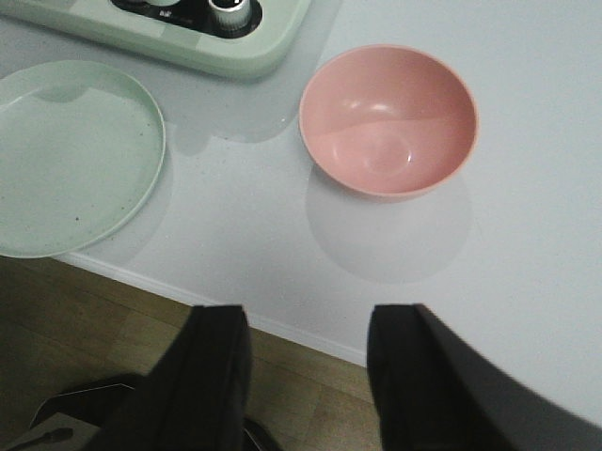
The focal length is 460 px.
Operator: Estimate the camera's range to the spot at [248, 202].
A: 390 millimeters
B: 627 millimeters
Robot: A
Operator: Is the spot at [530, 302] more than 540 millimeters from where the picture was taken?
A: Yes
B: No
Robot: B
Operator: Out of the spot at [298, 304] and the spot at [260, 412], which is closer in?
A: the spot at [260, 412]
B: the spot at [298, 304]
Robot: B
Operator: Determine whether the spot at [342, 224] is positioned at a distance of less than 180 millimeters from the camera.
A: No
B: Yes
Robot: A
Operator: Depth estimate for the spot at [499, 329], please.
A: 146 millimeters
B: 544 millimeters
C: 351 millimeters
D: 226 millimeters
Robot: C
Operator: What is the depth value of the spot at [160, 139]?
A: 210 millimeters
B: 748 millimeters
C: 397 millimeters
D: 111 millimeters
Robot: C
